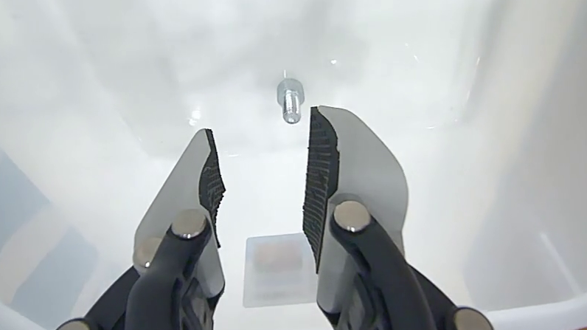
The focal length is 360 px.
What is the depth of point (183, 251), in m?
0.08
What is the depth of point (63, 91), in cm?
16.1
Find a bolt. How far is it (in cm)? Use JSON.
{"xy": [290, 99], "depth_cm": 15.9}
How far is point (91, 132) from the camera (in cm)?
17.9
